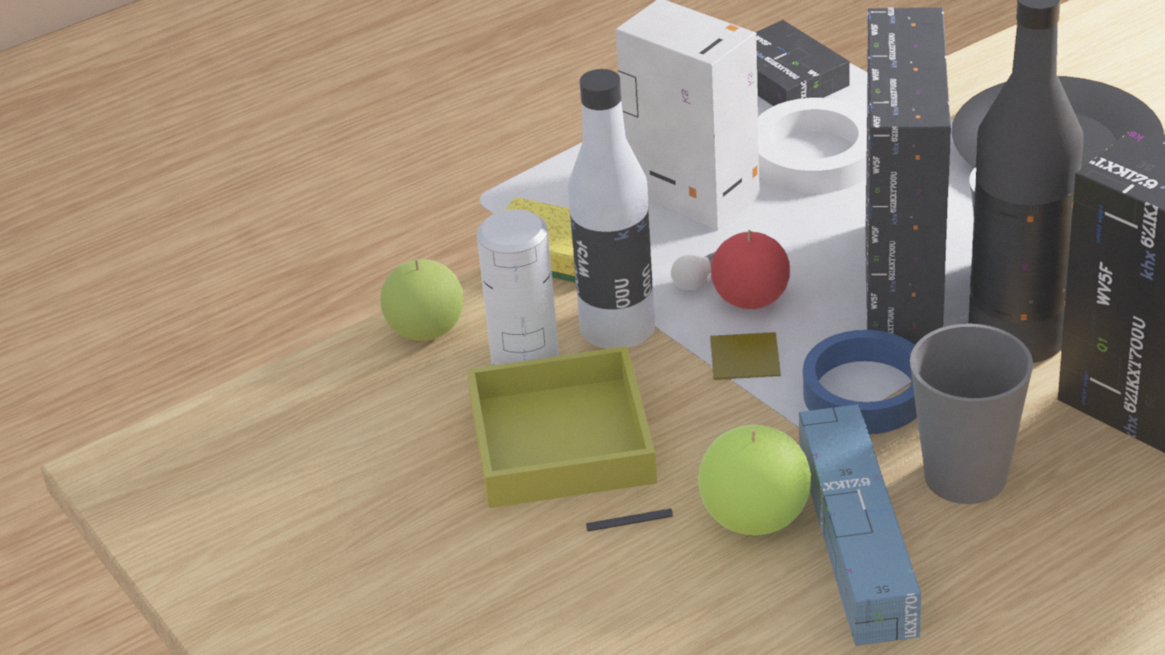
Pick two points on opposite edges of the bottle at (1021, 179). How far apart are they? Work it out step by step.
Physical size ≈ 7.0 cm
Edges: (975, 178), (1074, 182)
Size in the image = √((1074 − 975)² + (182 − 178)²) = 99 px
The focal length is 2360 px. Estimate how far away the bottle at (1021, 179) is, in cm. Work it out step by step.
Depth = focal length × physical size ÷ size in the image = 2360 × 7.0 ÷ 99 = 166.9 cm
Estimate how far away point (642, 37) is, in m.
1.899
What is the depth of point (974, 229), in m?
1.765
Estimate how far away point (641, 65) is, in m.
1.915
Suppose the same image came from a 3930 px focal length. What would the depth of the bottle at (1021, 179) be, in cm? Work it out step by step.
Depth = focal length × physical size ÷ size in the image = 3930 × 7.0 ÷ 99 = 277.9 cm
